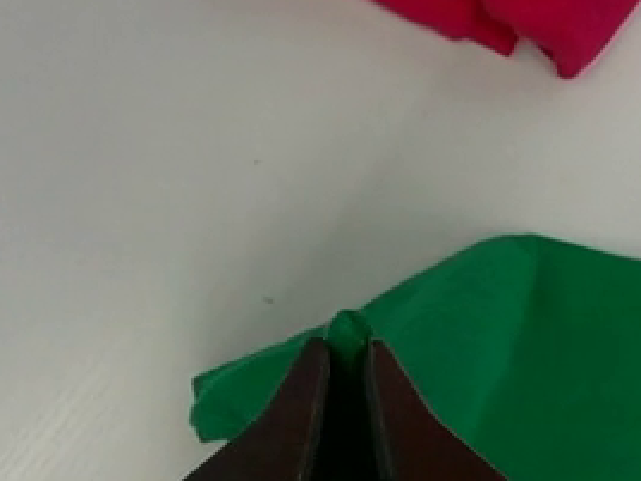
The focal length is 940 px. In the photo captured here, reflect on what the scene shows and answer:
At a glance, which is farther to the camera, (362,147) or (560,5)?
(362,147)

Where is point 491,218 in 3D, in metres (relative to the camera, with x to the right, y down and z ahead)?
(0.080, -0.010, 0.435)

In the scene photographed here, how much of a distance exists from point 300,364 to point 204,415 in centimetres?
29.0

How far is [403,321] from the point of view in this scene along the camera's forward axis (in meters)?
0.399

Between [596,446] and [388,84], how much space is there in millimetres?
192

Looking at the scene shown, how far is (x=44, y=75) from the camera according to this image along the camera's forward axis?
45.7 centimetres

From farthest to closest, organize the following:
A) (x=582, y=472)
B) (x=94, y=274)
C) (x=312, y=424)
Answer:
(x=94, y=274) → (x=582, y=472) → (x=312, y=424)

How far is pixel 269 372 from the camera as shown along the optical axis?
41.4 centimetres

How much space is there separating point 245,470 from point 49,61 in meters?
0.398

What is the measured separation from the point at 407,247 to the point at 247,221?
0.246ft

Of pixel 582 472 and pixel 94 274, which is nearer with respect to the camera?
pixel 582 472

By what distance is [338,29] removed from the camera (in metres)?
0.456

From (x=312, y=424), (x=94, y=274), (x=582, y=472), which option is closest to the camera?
(x=312, y=424)

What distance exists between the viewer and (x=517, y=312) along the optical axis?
16.16 inches

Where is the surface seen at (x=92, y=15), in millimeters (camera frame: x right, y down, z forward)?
(-110, -109, 462)

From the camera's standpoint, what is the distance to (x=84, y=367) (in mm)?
427

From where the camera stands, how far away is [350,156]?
1.454ft

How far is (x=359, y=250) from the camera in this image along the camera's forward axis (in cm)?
43.4

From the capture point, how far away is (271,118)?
1.471 feet

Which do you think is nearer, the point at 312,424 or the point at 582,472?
the point at 312,424

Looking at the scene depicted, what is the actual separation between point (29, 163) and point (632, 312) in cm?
28.7

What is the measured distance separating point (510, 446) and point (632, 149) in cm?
15.2

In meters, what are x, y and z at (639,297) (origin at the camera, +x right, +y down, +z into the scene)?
(0.145, 0.026, 0.420)
